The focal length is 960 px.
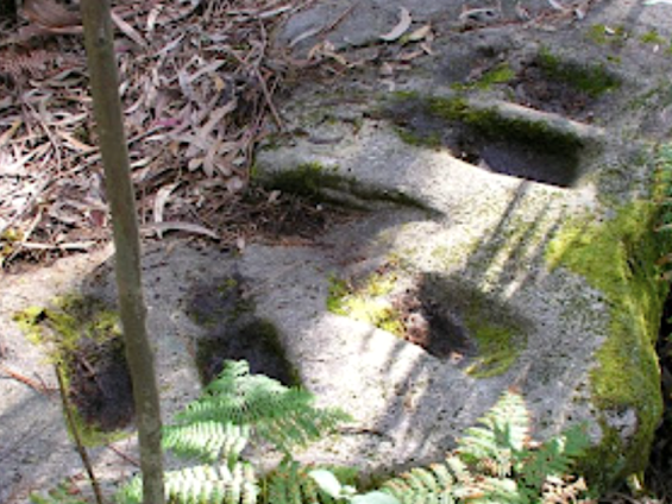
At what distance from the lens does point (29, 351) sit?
2700 millimetres

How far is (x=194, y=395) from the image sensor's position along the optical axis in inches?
101

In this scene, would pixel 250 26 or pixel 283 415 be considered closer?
pixel 283 415

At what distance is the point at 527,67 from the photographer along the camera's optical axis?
12.7 ft

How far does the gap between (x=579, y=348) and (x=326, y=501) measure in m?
0.92

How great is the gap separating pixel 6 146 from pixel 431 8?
6.13 feet

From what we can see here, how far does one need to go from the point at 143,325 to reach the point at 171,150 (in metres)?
1.99

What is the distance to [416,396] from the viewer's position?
8.43 ft

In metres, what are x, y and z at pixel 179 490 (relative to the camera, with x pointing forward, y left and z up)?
(2.05, 0.34, -0.52)

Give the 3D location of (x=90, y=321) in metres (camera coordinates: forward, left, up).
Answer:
(2.83, 0.73, -0.21)

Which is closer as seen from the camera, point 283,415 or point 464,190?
point 283,415

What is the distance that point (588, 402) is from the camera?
2565 mm

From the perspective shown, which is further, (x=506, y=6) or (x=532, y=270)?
(x=506, y=6)

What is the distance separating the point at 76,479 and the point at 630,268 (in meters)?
1.78

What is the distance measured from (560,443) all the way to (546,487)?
0.37ft

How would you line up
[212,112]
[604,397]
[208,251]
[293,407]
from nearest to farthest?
1. [293,407]
2. [604,397]
3. [208,251]
4. [212,112]

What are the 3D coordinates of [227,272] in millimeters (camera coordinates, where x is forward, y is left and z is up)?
(3000, 341, -65)

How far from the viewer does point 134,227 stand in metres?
1.50

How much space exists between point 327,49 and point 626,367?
1.87 meters

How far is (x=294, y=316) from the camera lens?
2.82 metres

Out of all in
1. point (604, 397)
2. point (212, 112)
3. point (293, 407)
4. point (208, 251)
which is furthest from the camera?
point (212, 112)

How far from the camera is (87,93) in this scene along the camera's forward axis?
3752 mm

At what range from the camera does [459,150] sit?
351 cm
